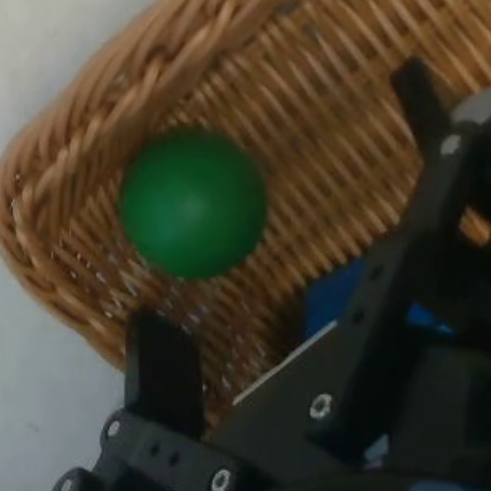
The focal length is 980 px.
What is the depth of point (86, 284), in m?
0.289
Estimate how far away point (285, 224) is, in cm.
31.7
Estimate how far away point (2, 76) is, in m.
0.305
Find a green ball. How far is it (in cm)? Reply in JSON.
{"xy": [195, 205], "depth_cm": 27.8}
